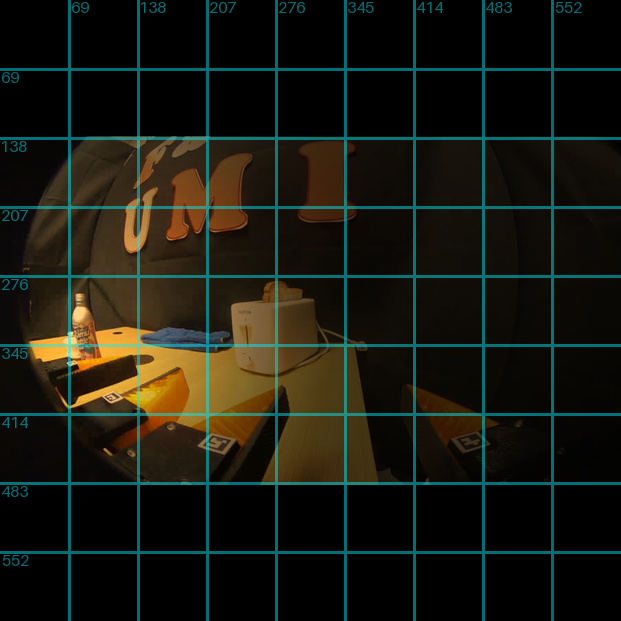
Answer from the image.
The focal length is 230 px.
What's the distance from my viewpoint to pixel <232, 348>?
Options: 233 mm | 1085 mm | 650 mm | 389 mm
650 mm

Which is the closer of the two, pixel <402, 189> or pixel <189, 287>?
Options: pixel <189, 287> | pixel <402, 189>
pixel <402, 189>

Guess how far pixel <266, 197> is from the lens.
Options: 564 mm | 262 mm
564 mm

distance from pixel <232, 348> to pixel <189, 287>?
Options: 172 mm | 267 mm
267 mm

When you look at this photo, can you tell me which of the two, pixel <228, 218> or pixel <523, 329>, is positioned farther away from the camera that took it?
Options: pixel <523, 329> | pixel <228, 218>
pixel <228, 218>

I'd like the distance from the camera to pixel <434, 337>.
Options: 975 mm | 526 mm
526 mm

